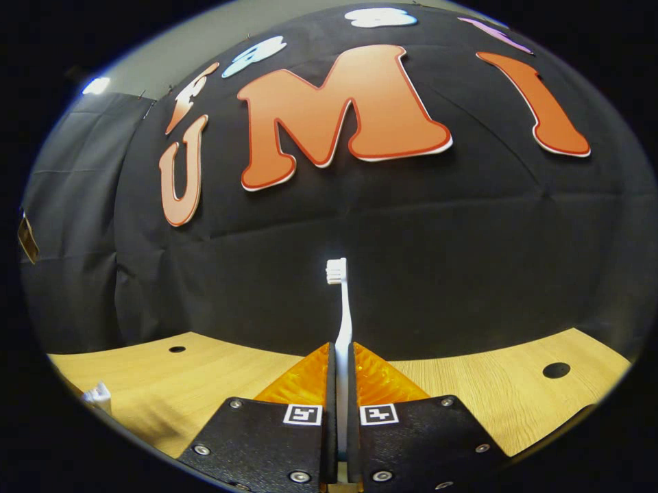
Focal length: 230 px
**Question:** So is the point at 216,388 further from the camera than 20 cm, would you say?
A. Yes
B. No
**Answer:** A. Yes

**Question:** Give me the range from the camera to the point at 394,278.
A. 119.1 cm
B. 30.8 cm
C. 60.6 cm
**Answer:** B. 30.8 cm

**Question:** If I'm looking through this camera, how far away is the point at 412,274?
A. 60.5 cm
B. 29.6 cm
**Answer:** B. 29.6 cm

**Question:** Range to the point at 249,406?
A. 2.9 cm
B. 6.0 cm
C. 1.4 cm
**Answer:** B. 6.0 cm

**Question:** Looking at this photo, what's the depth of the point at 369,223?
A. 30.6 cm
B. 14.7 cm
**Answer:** A. 30.6 cm

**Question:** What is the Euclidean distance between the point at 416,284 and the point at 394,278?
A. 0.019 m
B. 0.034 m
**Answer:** B. 0.034 m

